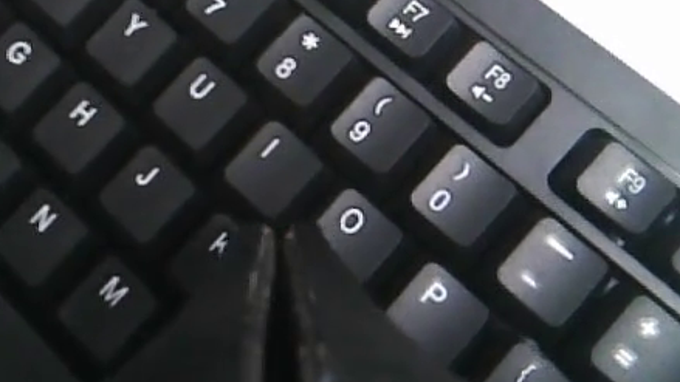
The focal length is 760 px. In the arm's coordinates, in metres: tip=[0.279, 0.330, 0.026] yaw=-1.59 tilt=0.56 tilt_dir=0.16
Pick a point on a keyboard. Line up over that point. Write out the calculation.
Keyboard: at (85, 36)
Spot straight below the gripper: (281, 311)
Error right in the image ≈ -0.040 m
Error up in the image ≈ 0.051 m
Image right, in the arm's axes = (cos(yaw), sin(yaw)) = (cos(-1.59), sin(-1.59)) = (-0.019, -1.000)
Image up, in the arm's axes = (-sin(yaw), cos(yaw)) = (1.000, -0.019)
Move = error right · image right + error up · image up = -0.040 · (-0.019, -1.000) + 0.051 · (1.000, -0.019) = (0.052, 0.039) m
Goal = tip + move = (0.279, 0.330) + (0.052, 0.039) = (0.331, 0.369) m
Distance to move = √(0.052² + 0.039²) = 0.065 m
Already lined up (within 0.02 m)? 0.065 ≥ 0.02, so no
